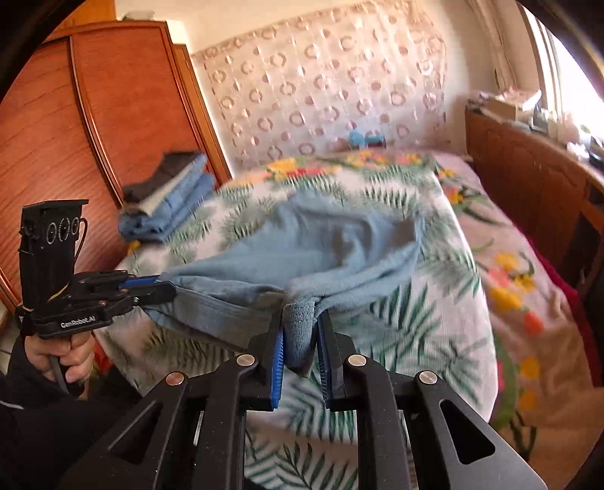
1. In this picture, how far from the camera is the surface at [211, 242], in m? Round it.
Around 0.4 m.
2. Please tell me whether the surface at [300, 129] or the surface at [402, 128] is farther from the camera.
The surface at [300, 129].
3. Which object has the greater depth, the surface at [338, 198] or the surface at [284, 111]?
The surface at [284, 111].
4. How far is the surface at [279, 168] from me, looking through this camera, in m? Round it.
Around 1.4 m.
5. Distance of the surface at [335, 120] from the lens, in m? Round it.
Around 1.8 m.
